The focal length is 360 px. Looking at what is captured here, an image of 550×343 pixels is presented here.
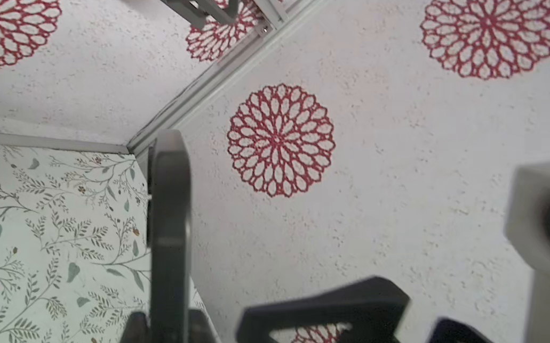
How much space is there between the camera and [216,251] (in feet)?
2.541

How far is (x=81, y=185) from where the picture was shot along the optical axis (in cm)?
54.6

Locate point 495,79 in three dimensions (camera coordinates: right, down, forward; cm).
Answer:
(30.9, -13.3, 62.4)

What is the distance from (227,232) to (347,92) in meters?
0.348

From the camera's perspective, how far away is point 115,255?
21.24 inches

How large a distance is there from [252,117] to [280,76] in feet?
0.310

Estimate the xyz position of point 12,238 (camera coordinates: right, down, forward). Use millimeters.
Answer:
(-325, 83, 390)

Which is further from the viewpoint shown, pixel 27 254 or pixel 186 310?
pixel 27 254

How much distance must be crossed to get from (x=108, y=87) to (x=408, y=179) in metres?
0.521

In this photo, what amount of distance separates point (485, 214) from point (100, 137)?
653 millimetres

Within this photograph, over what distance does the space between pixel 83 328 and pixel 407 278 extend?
19.72 inches

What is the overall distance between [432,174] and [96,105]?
0.568m

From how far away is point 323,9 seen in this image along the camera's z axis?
68.7 cm

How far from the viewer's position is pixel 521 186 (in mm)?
151

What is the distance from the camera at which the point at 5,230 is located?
0.387 meters

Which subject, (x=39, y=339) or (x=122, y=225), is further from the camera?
(x=122, y=225)

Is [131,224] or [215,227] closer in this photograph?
[131,224]

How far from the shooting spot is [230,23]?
1.281 ft

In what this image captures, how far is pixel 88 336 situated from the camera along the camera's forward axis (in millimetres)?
431

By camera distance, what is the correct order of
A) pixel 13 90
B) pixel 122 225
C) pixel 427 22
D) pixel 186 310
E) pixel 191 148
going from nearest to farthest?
pixel 186 310 → pixel 13 90 → pixel 122 225 → pixel 427 22 → pixel 191 148

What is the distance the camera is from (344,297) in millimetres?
197

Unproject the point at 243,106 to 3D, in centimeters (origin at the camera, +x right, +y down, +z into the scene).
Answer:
(-7.0, -12.8, 74.4)

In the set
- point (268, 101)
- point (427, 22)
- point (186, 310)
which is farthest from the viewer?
point (268, 101)
